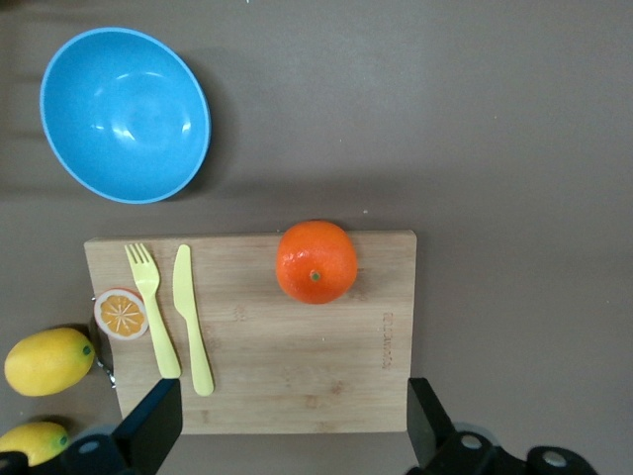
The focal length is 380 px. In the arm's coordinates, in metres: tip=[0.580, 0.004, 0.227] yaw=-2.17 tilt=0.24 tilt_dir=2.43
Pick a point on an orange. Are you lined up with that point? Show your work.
Orange: at (317, 264)
Where the gripper would land: (312, 252)
Gap right in the image ≈ 0.005 m
Gap up in the image ≈ -0.010 m
Image right, in the arm's axes = (cos(yaw), sin(yaw)) = (cos(-2.17), sin(-2.17)) = (-0.564, -0.826)
Image up, in the arm's axes = (-sin(yaw), cos(yaw)) = (0.826, -0.564)
Move = gap right × image right + gap up × image up = 0.005 × (-0.564, -0.826) + (-0.010) × (0.826, -0.564) = (-0.011, 0.002) m
New position = tip + move = (0.580, 0.004) + (-0.011, 0.002) = (0.569, 0.006) m
Distance to move = √((-0.011)² + 0.002²) = 0.011 m
Lined up (within 0.02 m)? 0.011 < 0.02, so yes
